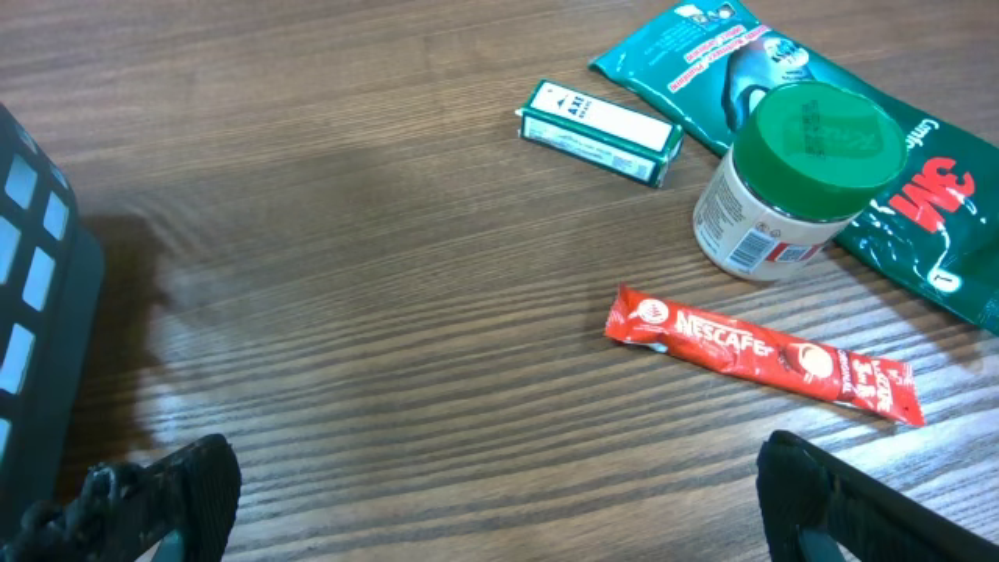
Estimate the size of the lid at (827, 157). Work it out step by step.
Physical size ≈ 6.1 cm
Edges: (758, 106), (876, 194)
Apparent size = sqrt((876 - 758)^2 + (194 - 106)^2) = 147 px
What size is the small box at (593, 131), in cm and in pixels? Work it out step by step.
Physical size ≈ 9.3 cm
Edges: (523, 107), (672, 158)
Apparent size = sqrt((672 - 523)^2 + (158 - 107)^2) = 157 px
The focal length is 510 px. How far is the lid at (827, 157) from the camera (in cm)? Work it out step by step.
Distance = focal length * physical size / apparent size = 510 * 6.1 / 147 = 21.2 cm
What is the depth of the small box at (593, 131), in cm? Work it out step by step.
Distance = focal length * physical size / apparent size = 510 * 9.3 / 157 = 30.2 cm
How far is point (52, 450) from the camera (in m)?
0.217
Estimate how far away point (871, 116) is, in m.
0.225
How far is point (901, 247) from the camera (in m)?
0.280
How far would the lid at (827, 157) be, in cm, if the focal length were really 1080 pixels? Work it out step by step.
Distance = focal length * physical size / apparent size = 1080 * 6.1 / 147 = 44.8 cm
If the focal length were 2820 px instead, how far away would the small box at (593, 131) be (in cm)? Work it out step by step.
Distance = focal length * physical size / apparent size = 2820 * 9.3 / 157 = 167.0 cm
